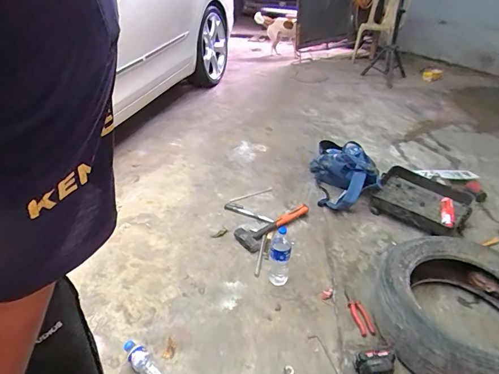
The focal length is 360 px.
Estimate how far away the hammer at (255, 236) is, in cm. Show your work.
Opposite edges: (234, 237), (308, 209)
True size across the line of sight ≈ 36.8 cm
Apparent size = √((308 - 234)² + (237 - 209)²) = 79 px
Distance from the camera = focal length · true size / apparent size = 360 · 36.8 / 79 = 167.7 cm
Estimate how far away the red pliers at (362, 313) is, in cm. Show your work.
Opposite edges: (344, 290), (366, 335)
True size across the line of sight ≈ 18.2 cm
Apparent size = √((366 - 344)² + (335 - 290)²) = 50 px
Distance from the camera = focal length · true size / apparent size = 360 · 18.2 / 50 = 131.0 cm
